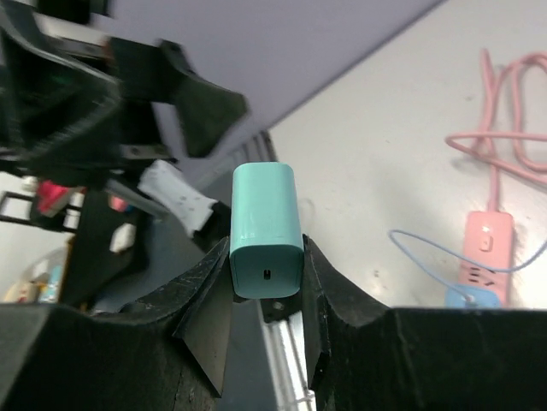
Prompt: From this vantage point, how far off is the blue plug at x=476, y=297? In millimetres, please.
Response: 302 mm

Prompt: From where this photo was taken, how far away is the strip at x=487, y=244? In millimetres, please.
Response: 353 mm

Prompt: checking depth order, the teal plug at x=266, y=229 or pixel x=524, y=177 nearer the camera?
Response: the teal plug at x=266, y=229

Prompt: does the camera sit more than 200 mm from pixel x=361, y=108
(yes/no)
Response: yes

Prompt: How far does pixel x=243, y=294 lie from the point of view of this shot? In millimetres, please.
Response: 86 mm

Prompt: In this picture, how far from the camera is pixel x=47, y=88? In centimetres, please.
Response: 19 cm

